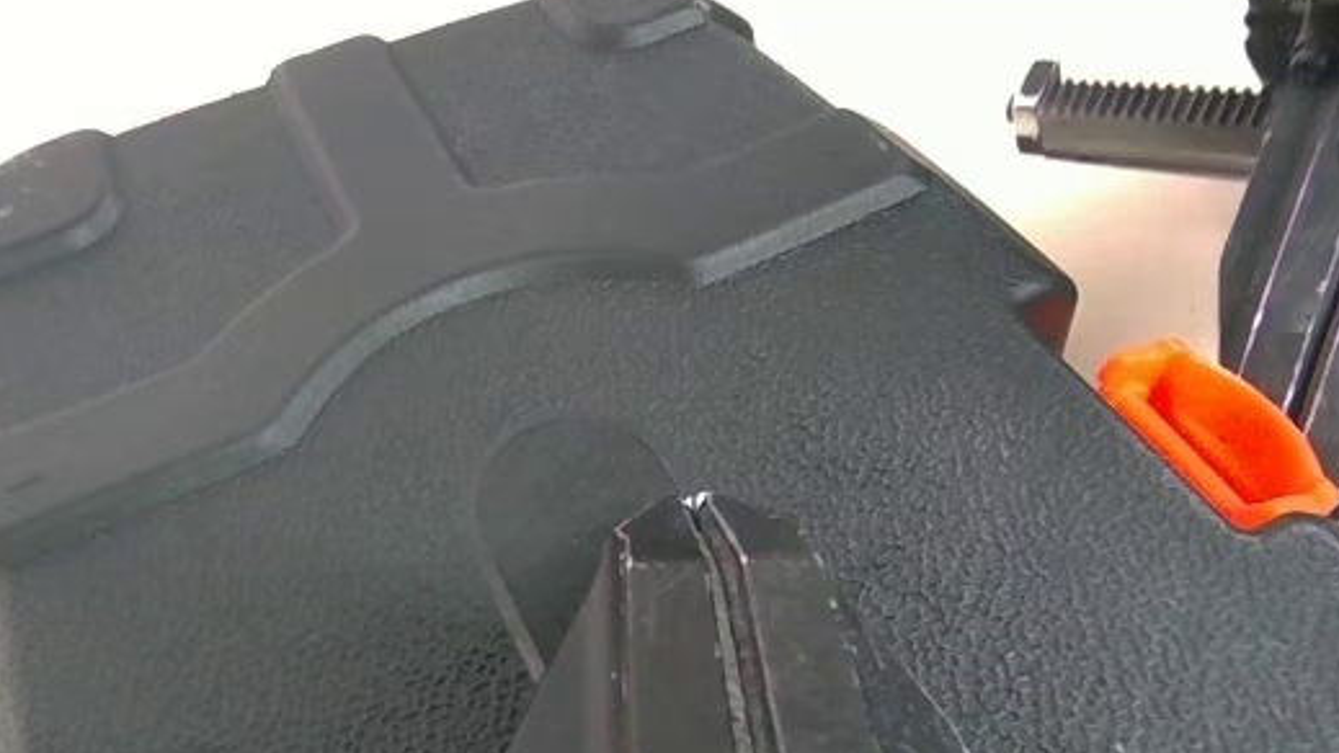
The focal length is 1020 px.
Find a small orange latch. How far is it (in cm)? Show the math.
Location: (1234, 444)
Endpoints: (1136, 348), (1300, 512)
Size in pixels = sqrt((1300 - 1136)^2 + (512 - 348)^2) = 232 px
Real size: about 2.8 cm
Distance = focal length * real size / size in pixels = 1020 * 2.8 / 232 = 12.3 cm
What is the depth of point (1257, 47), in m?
0.146
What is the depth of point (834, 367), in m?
0.126
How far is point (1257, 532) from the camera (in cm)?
10.9
